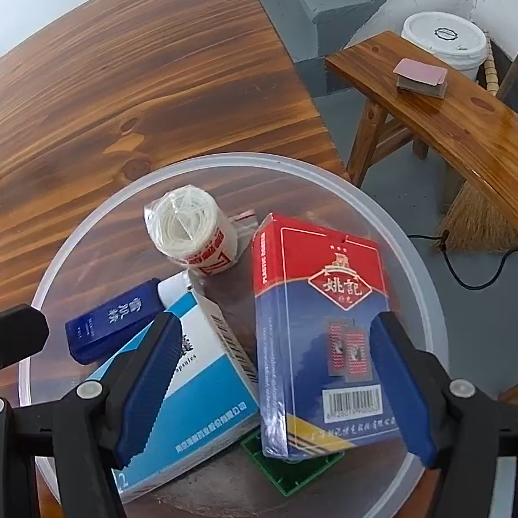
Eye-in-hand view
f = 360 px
grip width for the white roll located at (189,230) (centimeters):
4
proximity winner the blue bottle located at (113,320) vs the white bucket located at (443,36):
blue bottle
the white roll located at (189,230) depth estimate (centimeters):
17
the wooden bench located at (513,156) depth value (centimeters):
54
the white roll located at (189,230) len (centimeters):
5
